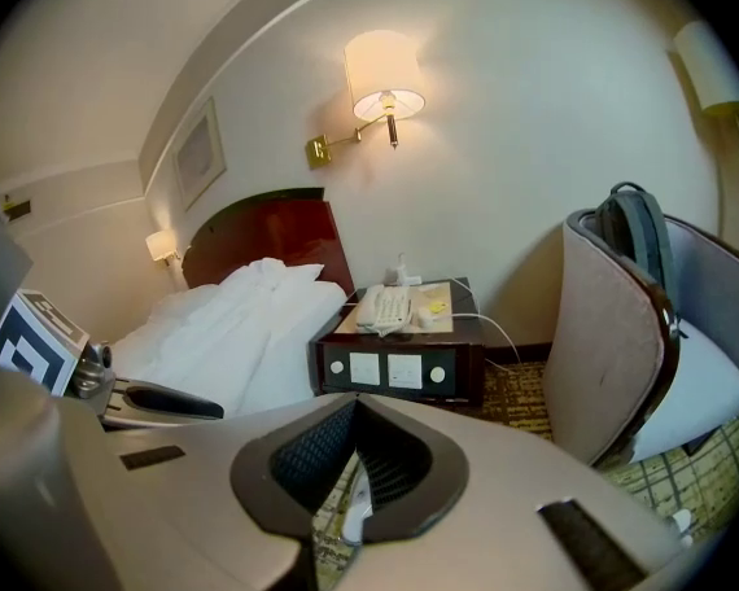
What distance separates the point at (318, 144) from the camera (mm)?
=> About 729 millimeters.
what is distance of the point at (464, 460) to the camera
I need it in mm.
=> About 49 millimeters.
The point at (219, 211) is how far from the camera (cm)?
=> About 107.9 centimeters.
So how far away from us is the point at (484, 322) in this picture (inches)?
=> About 33.7 inches.
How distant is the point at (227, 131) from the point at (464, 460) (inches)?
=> About 62.8 inches.
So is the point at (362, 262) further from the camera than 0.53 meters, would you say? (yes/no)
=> Yes.
